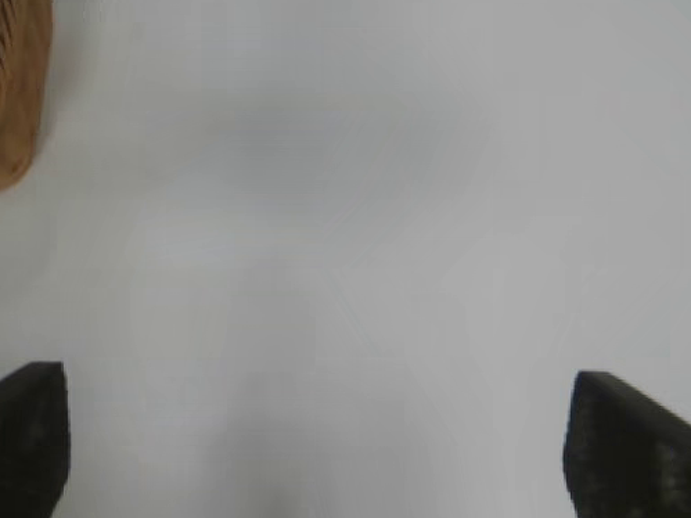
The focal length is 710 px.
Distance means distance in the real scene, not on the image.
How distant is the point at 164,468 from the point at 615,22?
0.372 m

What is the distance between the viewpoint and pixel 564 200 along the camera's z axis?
0.390m

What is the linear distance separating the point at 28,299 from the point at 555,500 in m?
0.268

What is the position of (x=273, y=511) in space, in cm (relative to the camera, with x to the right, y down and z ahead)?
(-3.1, 10.9, 31.3)

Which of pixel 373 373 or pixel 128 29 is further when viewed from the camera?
pixel 128 29

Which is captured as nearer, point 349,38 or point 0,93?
point 0,93

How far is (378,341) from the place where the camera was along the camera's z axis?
13.79 inches

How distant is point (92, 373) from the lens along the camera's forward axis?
34.0cm

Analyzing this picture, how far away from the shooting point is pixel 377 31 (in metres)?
0.443

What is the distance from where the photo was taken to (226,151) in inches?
15.76

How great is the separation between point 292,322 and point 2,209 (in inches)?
6.78

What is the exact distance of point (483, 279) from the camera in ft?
1.203

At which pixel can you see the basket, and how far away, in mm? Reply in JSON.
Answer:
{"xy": [6, 123], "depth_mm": 344}

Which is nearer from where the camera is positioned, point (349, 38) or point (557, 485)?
point (557, 485)

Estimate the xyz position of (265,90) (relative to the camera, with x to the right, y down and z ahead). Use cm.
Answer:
(-4.8, -10.1, 42.0)

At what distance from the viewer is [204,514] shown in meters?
0.312

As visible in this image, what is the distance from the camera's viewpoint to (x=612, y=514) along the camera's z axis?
11.0 centimetres

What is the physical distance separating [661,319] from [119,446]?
0.265 m
